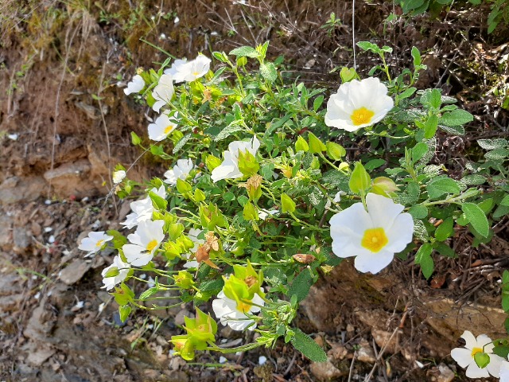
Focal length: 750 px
Operator: width check, the white flower at pixel (371,232) vs 0.09 metres: is it wider
A: No
B: Yes
Robot: A
Operator: How far does the white flower at pixel (371,232) lie from the point of view of this shot?
A: 1.17 metres
B: 0.37 metres
C: 0.66 metres
D: 2.08 metres
Robot: B
